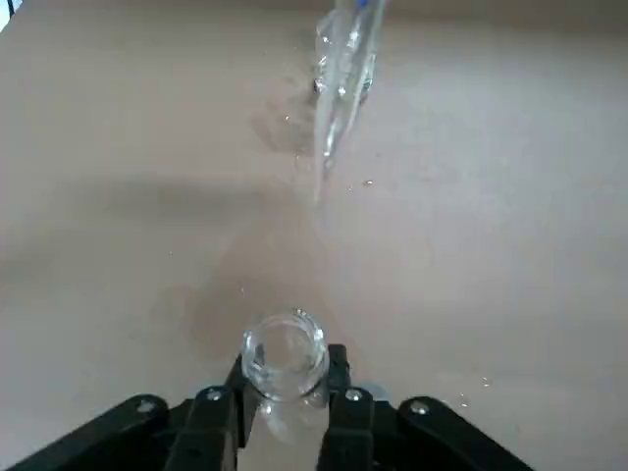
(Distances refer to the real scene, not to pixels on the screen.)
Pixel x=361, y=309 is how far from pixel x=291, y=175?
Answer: 13.6 centimeters
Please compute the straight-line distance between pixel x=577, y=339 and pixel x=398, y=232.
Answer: 15.2 centimeters
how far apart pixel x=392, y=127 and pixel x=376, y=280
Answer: 15.9 centimeters
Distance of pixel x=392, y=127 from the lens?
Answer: 36.8 centimeters
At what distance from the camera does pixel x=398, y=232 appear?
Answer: 31.7 centimeters
